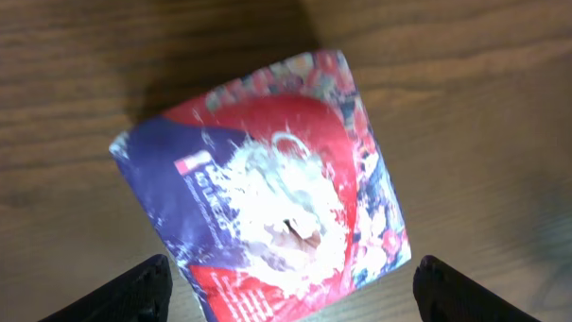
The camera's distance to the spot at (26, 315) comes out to 20 cm.
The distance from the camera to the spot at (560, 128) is 24 cm.
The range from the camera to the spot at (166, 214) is 14 cm.
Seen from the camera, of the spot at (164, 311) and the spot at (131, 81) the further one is the spot at (131, 81).
